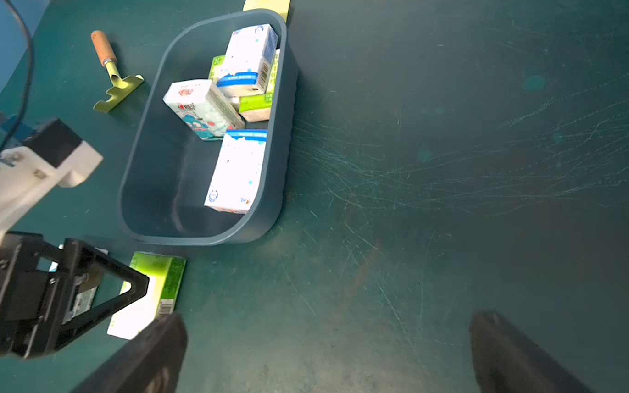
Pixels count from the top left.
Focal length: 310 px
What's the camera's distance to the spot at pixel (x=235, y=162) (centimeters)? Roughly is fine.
roughly 30 centimeters
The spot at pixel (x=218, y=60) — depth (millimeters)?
roughly 387 millimeters
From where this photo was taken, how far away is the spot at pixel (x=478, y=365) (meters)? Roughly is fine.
roughly 0.10 meters
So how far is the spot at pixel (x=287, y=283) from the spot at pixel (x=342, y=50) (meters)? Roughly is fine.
roughly 0.26 meters
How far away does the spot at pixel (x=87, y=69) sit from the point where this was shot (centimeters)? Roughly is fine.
roughly 53 centimeters
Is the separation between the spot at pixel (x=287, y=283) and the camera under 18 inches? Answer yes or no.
yes
